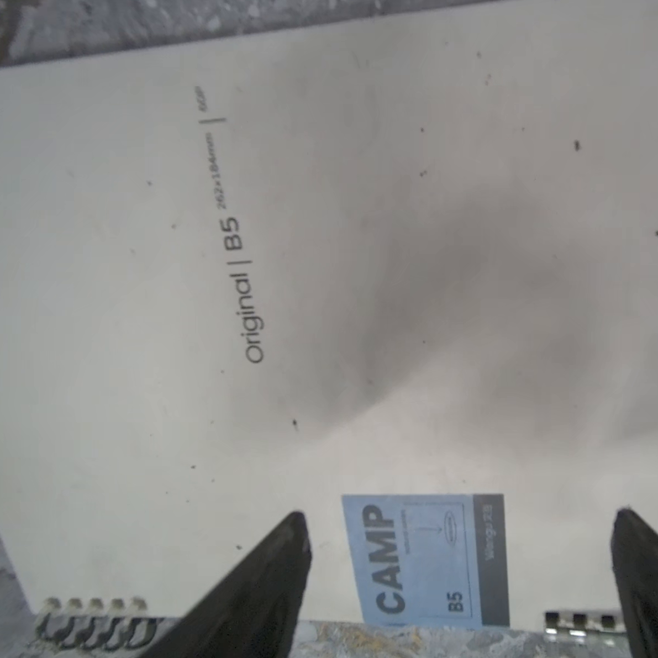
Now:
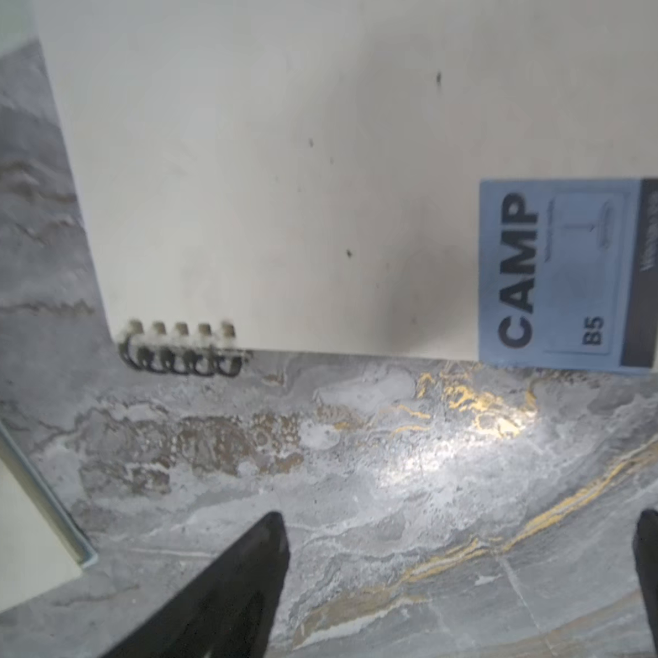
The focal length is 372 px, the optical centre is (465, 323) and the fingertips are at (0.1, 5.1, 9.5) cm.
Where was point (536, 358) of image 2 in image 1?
[412, 620]
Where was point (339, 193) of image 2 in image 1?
[221, 502]
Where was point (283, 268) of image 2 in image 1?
[181, 556]
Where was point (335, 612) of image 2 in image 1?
out of view
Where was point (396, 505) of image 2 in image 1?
out of view
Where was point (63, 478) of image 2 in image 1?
out of view
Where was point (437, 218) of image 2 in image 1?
[310, 522]
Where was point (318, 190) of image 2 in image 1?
[202, 499]
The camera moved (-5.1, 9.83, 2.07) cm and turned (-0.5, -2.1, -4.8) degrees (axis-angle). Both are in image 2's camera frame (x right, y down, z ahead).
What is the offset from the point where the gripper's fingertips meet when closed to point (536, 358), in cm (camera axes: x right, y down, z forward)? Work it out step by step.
In image 1: (412, 620)
Lens distortion: small
Corrected for the turn = (412, 620) rotated by (0.5, 2.1, 4.8) degrees = (402, 608)
Shift in y = 608 - 358 = 250 px
Pixels from centre = 608 - 323 = 285 px
Depth = (focal length * move down - pixels from centre * move ahead) / shift = (372 * 9.83 - 285 * 2.07) / 250 = (3656.76 - 589.95) / 250 = 3066.81 / 250 = 12.3 cm
Right of the camera = (x - centre x) * depth / focal length = (536 - 465) * 12.3 / 372 = 2.3 cm
Down from the camera = (y - centre y) * depth / focal length = (358 - 323) * 12.3 / 372 = 1.2 cm
Offset = (right, down, depth) - fingertips = (2.3, 1.2, 12.3) - (0.1, 5.1, 9.5) = (2.2, -3.9, 2.8) cm
Between the fingers? no
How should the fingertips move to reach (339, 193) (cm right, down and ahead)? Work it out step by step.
In image 1: (221, 502)
Lens distortion: small
Corrected for the turn = (221, 502) rotated by (0.5, 2.1, 4.8) degrees = (227, 474)
Shift in y = 474 - 193 = 281 px
Pixels from centre = 474 - 323 = 151 px
Depth = (focal length * move down - pixels from centre * move ahead) / shift = (372 * 9.83 - 151 * 2.07) / 281 = (3656.76 - 312.57) / 281 = 3344.19 / 281 = 11.9 cm
Right of the camera ≈ -4.0 cm
Down from the camera ≈ -3.9 cm
Offset = (right, down, depth) - fingertips = (-4.0, -3.9, 11.9) - (0.1, 5.1, 9.5) = (-4.1, -9.0, 2.4) cm
Between the fingers? no
